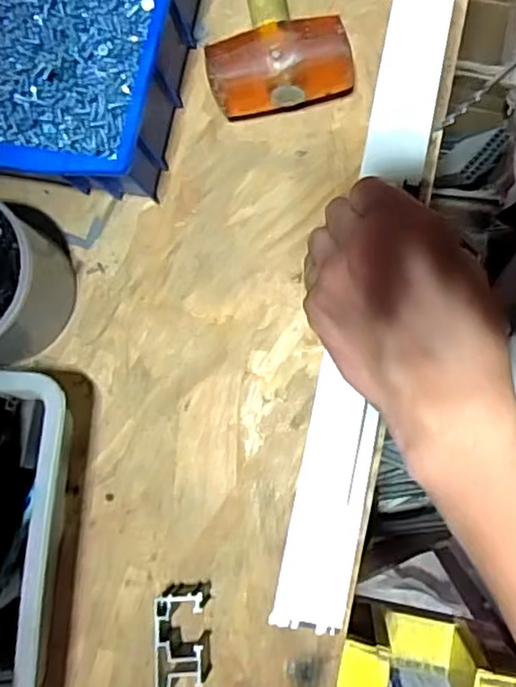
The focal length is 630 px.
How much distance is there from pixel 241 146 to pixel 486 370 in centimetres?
31.7

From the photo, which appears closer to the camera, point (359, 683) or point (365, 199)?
point (365, 199)

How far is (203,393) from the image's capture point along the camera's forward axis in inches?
19.40

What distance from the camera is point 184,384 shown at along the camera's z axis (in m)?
0.495

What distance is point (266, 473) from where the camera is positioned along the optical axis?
1.575ft

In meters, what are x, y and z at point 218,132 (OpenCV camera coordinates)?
(-0.031, -0.174, 0.509)

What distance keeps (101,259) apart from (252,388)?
0.520 ft

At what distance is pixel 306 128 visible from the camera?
1.650 feet

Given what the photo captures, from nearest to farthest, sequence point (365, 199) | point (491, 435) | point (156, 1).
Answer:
point (491, 435), point (365, 199), point (156, 1)

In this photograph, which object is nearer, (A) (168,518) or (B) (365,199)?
(B) (365,199)

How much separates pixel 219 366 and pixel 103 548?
6.08 inches

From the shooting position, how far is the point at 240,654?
0.471 metres

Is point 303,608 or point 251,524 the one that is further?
point 251,524

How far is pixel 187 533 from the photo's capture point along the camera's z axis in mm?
485

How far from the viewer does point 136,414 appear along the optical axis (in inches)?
19.68

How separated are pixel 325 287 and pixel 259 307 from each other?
200 mm

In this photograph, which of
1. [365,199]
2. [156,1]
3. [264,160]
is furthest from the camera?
[264,160]

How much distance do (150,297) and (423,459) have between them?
289 mm

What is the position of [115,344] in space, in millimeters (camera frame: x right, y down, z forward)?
(-107, -2, 506)

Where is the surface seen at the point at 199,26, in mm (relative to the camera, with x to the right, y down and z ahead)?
(-48, -268, 517)

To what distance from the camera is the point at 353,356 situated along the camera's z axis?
29.7cm

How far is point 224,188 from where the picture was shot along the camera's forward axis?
50.5 centimetres

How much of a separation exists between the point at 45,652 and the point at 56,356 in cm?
20.9
